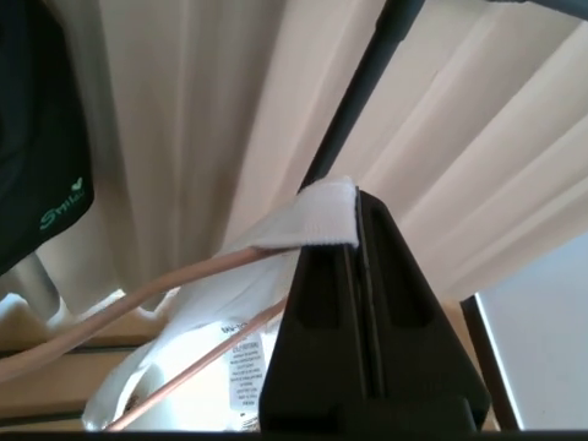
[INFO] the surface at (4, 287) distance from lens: 1.133 m
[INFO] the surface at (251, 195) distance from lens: 0.820 m
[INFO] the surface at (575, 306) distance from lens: 1.113 m
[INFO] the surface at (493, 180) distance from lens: 0.844 m
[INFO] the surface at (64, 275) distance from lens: 0.972 m
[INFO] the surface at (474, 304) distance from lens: 1.513 m
